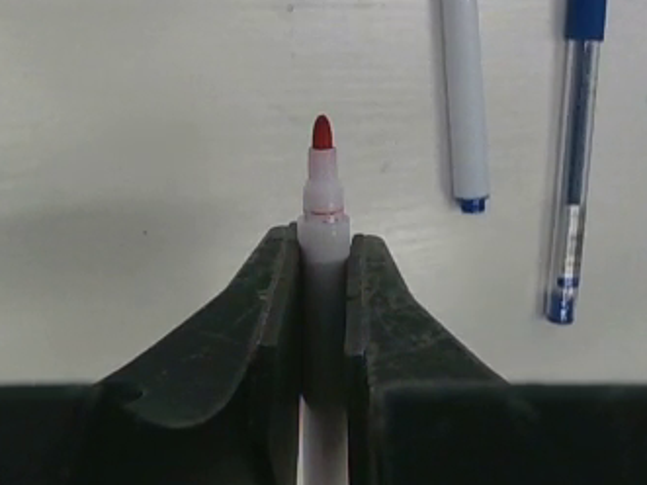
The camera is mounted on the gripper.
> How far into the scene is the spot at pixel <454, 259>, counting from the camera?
0.219 meters
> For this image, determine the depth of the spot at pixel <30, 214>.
0.184 meters
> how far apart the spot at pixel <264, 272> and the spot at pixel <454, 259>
0.110 meters
